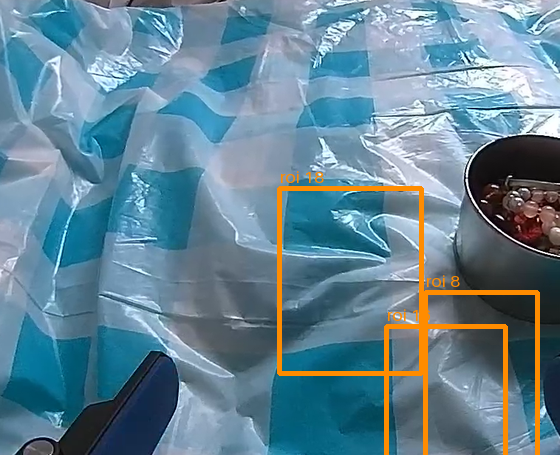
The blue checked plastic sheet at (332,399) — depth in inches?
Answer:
7.6in
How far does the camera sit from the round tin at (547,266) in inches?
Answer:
6.9in
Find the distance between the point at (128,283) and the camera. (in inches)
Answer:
9.3in
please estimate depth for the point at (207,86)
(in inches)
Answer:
16.7in
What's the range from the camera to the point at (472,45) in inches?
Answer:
15.7in
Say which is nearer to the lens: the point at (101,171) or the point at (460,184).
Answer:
The point at (460,184)
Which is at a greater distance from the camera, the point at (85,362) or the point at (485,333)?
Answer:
The point at (85,362)
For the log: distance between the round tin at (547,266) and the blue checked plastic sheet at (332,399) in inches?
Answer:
4.4in
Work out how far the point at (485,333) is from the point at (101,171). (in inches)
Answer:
11.8in
